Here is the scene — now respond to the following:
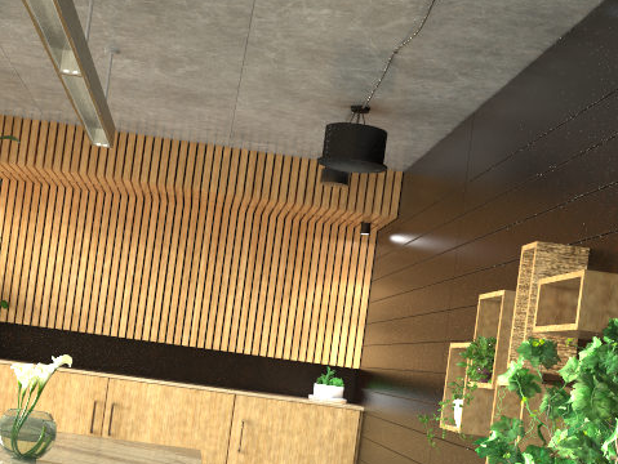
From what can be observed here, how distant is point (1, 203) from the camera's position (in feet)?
37.6

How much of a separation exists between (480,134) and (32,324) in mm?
5507

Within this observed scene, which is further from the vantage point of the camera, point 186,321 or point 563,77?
point 186,321

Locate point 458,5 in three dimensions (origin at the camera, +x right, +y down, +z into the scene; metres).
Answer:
(0.76, -1.14, 5.98)

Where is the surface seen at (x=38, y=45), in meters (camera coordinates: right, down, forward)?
(-1.83, -1.26, 7.81)

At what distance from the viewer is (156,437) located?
424 inches

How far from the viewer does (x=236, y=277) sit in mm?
11811

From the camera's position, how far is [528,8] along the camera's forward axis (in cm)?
589

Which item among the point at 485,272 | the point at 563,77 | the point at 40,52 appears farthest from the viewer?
the point at 40,52

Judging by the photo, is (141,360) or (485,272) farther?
(141,360)

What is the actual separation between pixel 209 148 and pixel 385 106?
8.88 feet

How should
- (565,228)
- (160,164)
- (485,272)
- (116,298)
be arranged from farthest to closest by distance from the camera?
1. (116,298)
2. (160,164)
3. (485,272)
4. (565,228)

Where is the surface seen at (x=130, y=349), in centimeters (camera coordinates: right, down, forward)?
(-183, 121, 1162)

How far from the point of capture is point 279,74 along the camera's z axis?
7.77 m

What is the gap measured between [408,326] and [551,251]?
13.7 feet

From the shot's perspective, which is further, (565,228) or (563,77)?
(563,77)

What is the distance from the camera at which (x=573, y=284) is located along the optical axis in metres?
4.90

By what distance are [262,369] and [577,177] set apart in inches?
260

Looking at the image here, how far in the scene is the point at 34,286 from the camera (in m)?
11.4

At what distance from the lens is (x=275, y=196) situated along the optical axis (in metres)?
10.6

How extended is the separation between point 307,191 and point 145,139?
1.59 meters

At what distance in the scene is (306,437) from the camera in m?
10.9

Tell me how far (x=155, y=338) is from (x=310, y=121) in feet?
11.2
